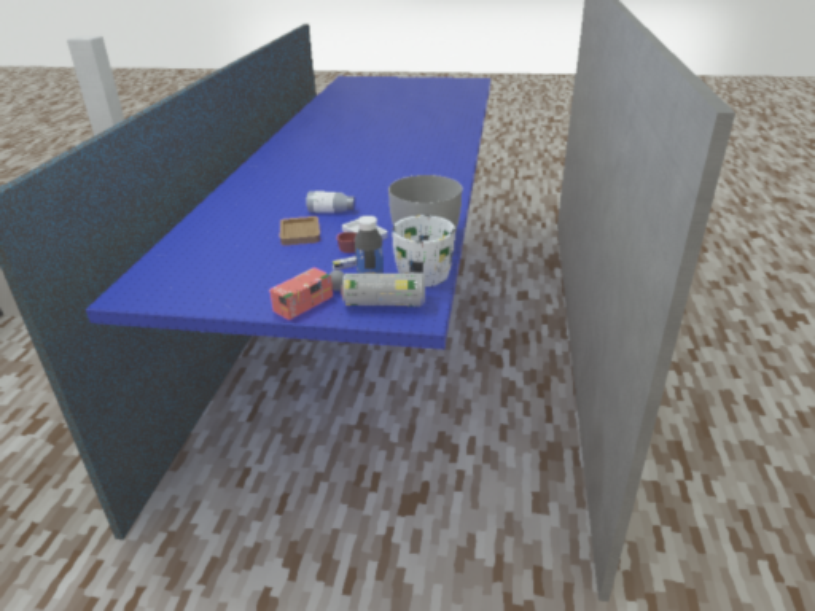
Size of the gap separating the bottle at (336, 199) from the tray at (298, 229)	3.7 cm
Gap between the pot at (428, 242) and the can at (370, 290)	2.2 cm
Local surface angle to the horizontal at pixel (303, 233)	2 degrees
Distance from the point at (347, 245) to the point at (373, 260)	13.7 cm
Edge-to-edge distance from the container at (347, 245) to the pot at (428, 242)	10.4 cm
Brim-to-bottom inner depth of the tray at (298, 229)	0.8 cm
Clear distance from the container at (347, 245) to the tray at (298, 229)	4.7 cm
